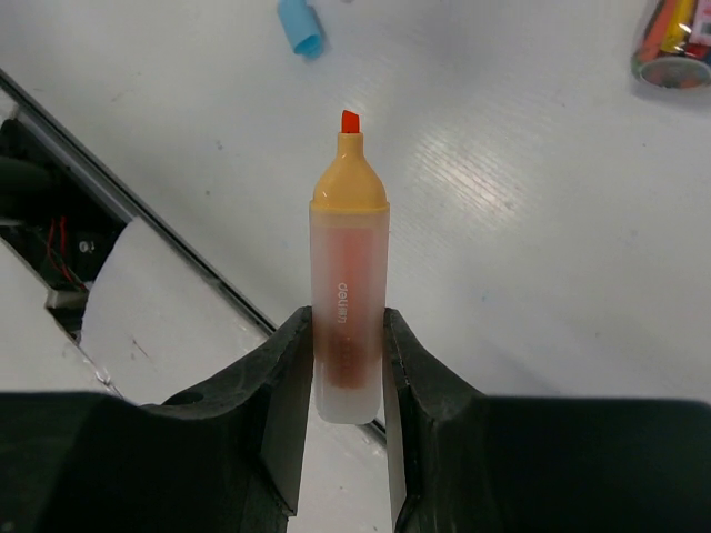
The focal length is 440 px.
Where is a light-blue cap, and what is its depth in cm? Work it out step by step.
Location: (297, 17)
Edges: (285, 34), (317, 21)
Span in the image = √((317 − 285)² + (34 − 21)²) = 35 px
Real span ≈ 2.6 cm
Distance from the camera = focal length × real span / span in the image = 440 × 2.6 / 35 = 32.7 cm
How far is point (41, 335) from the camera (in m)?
0.44
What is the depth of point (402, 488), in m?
0.06
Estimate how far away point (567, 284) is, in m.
0.26
